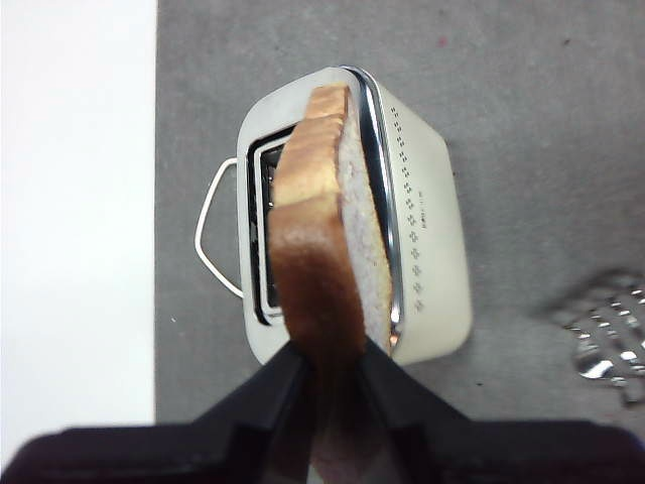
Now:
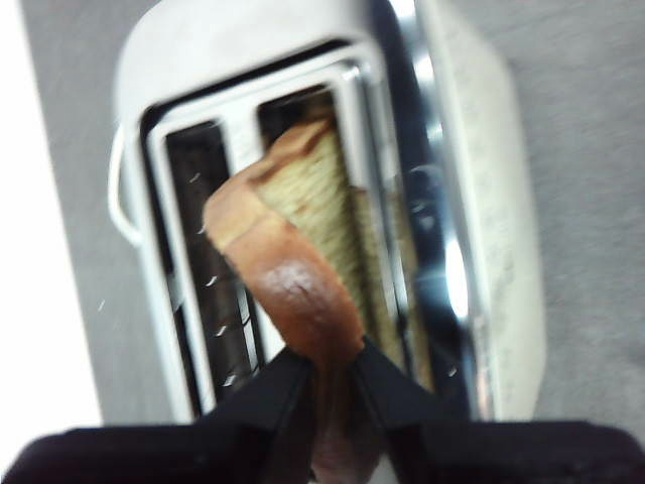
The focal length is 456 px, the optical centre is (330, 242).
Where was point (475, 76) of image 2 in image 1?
[409, 131]
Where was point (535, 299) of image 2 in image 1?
[455, 262]
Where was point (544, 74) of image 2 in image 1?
[469, 147]
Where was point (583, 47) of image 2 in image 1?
[488, 133]
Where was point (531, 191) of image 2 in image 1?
[464, 213]
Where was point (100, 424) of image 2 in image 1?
[153, 416]
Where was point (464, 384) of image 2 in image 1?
[386, 243]
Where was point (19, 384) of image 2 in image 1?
[106, 365]
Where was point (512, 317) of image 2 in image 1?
[423, 240]
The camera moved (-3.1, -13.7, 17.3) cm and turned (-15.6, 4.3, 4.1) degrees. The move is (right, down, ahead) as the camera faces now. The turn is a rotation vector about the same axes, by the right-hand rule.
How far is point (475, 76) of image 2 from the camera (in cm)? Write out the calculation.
Same point in image 1: (409, 131)
Lens distortion: small
Corrected for the turn = (409, 131) rotated by (15.6, -4.3, -4.1) degrees = (367, -17)
Disparity in x = 367 - 475 = -108 px
Pixels from centre = 367 - 330 = 37 px
Depth = (focal length · move right - pixels from centre · move ahead) / disparity = (456 · (-3.1) - 37 · 17.3) / (-108) = (-1413.6 - 640.1) / (-108) = -2053.7 / (-108) = 19.0 cm
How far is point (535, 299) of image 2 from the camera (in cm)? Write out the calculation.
Same point in image 1: (455, 262)
Lens distortion: small
Corrected for the turn = (455, 262) rotated by (15.6, -4.3, -4.1) degrees = (418, 129)
Disparity in y = 129 - 299 = -170 px
Pixels from centre = 129 - 242 = -113 px
Depth = (focal length · move down - pixels from centre · move ahead) / disparity = (456 · (-13.7) - (-113) · 17.3) / (-170) = (-6247.2 - (-1954.9)) / (-170) = -4292.3 / (-170) = 25.2 cm
